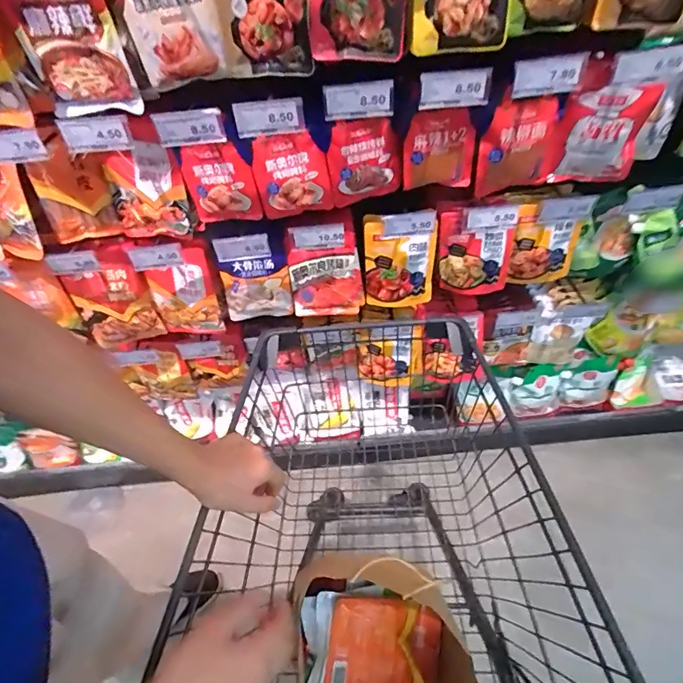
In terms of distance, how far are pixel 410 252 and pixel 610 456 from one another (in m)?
1.030

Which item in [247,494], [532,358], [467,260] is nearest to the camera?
[247,494]

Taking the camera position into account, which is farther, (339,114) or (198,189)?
(198,189)

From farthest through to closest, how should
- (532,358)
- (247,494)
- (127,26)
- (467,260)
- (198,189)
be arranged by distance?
(532,358) → (467,260) → (198,189) → (127,26) → (247,494)

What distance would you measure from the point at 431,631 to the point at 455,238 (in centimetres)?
71.8

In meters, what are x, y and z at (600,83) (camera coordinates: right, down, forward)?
(0.447, -0.446, 0.729)

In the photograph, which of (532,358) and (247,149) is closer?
(247,149)

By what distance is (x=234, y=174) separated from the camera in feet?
2.426

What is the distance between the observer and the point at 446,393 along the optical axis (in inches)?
50.59

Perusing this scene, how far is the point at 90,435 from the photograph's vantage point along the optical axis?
401 mm

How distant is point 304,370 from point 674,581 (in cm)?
124.0

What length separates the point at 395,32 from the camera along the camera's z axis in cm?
60.5

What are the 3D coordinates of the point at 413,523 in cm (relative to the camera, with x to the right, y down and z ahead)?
(14.0, 35.3, 81.9)

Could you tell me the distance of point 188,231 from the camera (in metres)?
0.830

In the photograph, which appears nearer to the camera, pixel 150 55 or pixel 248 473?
pixel 248 473

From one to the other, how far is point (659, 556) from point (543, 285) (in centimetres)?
89.4

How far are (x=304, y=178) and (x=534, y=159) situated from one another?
0.434 metres

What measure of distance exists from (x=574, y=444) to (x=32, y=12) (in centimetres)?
166.3

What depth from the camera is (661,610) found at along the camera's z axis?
123.6cm

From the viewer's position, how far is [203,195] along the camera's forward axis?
774 mm

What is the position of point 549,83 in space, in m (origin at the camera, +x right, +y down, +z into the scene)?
(0.326, -0.406, 0.664)

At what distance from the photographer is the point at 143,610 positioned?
986 millimetres

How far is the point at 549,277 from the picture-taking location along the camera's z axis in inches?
38.62
